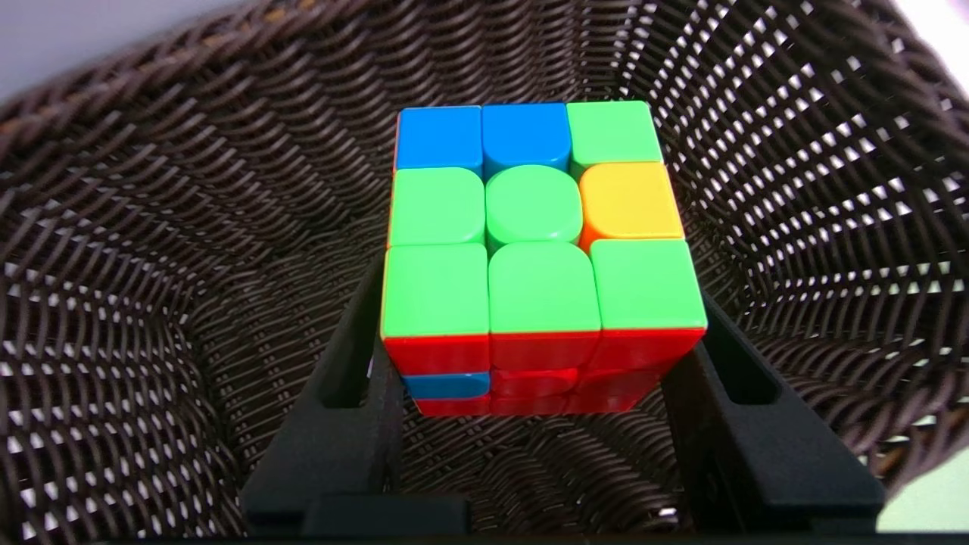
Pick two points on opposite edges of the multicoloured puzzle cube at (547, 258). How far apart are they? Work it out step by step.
Actual size ≈ 6.0 cm
Edges: (385, 263), (689, 254)
Size in pixels = √((689 − 385)² + (263 − 254)²) = 304 px
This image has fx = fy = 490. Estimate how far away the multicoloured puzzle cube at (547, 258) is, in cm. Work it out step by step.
Distance = focal length × actual size ÷ size in pixels = 490 × 6.0 ÷ 304 = 9.7 cm
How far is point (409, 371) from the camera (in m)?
0.10
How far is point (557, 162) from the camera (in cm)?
10.9
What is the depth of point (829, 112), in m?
0.16
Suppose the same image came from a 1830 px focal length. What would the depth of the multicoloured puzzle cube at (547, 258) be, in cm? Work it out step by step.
Distance = focal length × actual size ÷ size in pixels = 1830 × 6.0 ÷ 304 = 36.1 cm
